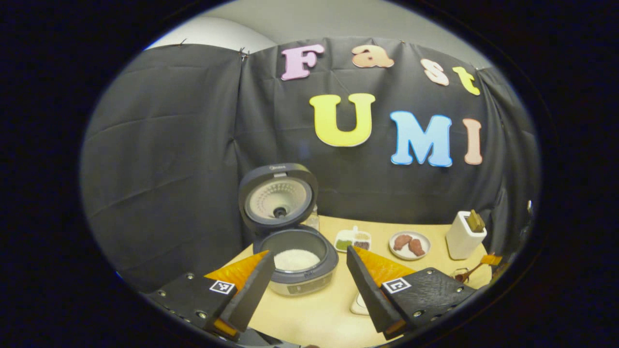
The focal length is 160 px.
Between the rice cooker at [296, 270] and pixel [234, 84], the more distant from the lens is pixel [234, 84].
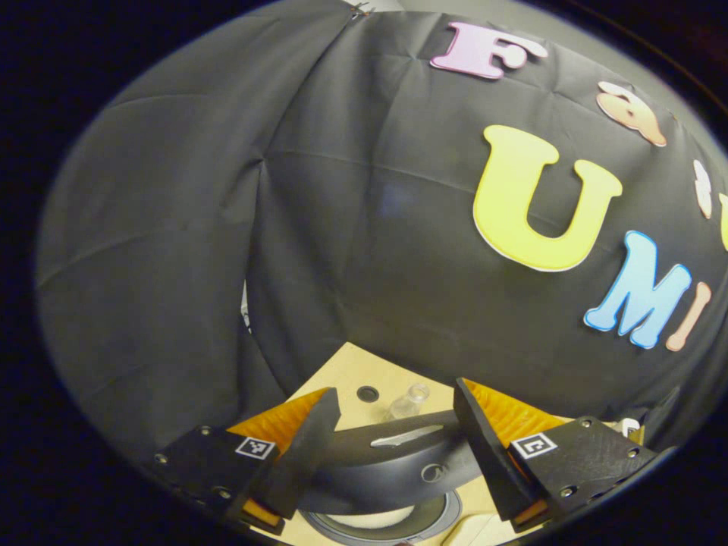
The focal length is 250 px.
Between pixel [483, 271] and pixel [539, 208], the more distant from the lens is pixel [483, 271].
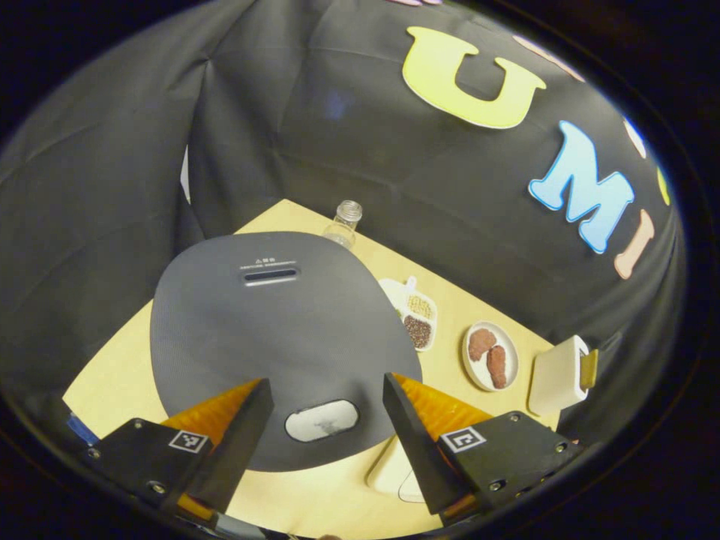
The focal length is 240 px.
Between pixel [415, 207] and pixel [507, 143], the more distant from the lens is pixel [415, 207].
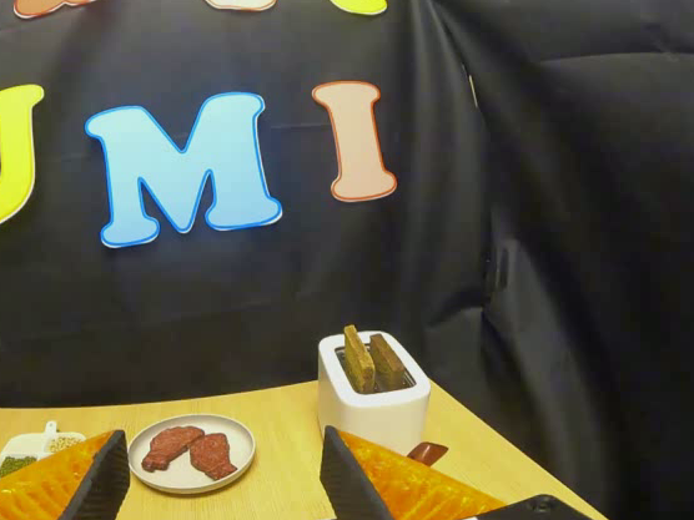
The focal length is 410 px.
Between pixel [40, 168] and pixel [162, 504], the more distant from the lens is pixel [40, 168].
